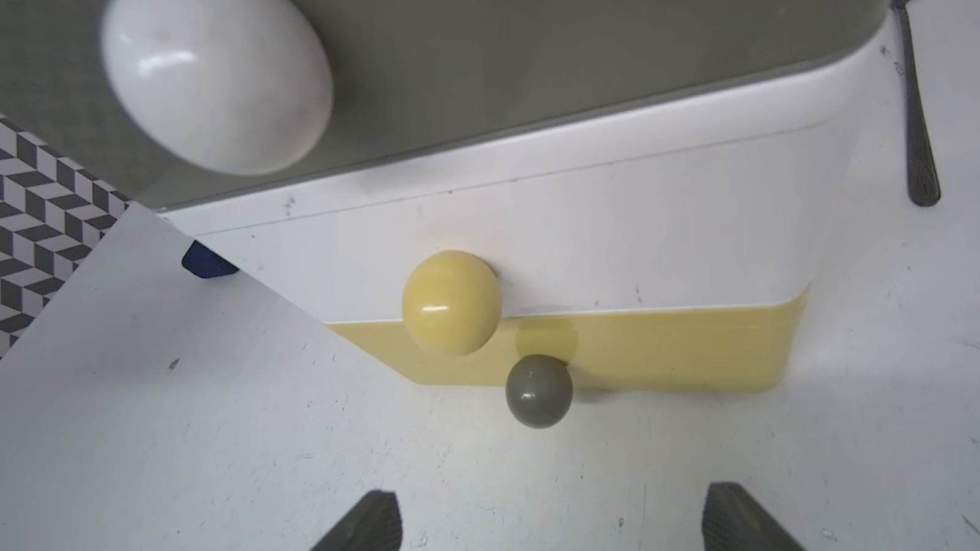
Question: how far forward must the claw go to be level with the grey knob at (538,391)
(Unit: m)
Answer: roughly 0.062 meters

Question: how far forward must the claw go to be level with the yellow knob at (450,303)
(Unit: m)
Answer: roughly 0.034 meters

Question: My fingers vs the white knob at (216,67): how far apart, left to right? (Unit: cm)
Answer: left: 4.9 centimeters

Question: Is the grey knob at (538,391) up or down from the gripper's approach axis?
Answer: down

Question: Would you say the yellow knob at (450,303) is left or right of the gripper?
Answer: left

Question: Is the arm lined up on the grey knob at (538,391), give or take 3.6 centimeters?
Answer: yes

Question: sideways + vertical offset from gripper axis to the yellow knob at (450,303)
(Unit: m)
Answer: left: 0.026 meters, up: 0.029 meters

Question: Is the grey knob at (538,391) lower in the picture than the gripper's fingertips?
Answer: no

